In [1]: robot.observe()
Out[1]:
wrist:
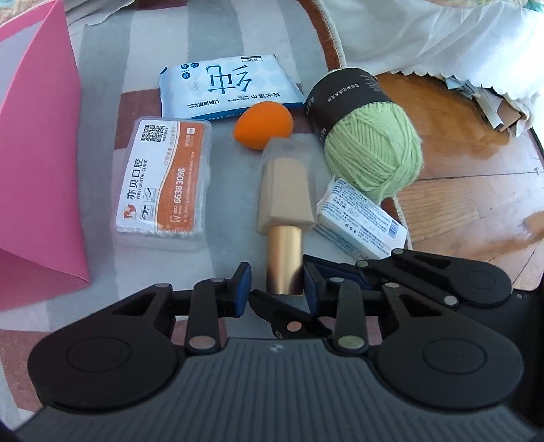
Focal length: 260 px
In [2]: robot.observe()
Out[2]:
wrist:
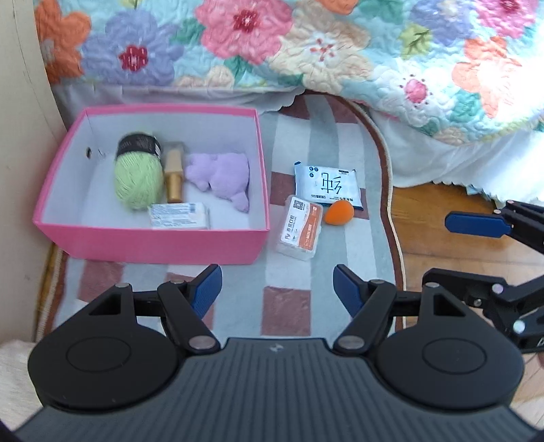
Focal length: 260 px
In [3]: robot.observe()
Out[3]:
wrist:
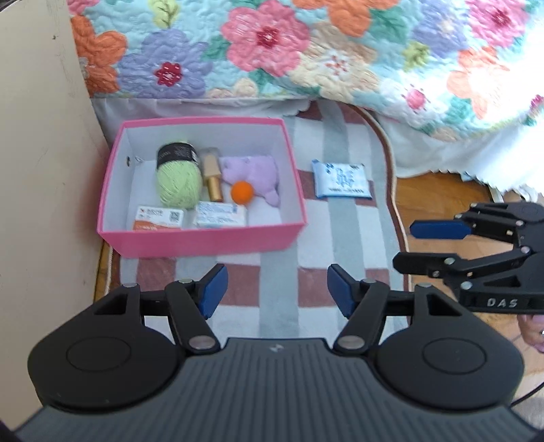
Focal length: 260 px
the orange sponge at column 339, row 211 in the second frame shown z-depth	0.403 m
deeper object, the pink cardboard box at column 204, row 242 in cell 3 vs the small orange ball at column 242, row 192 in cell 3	The small orange ball
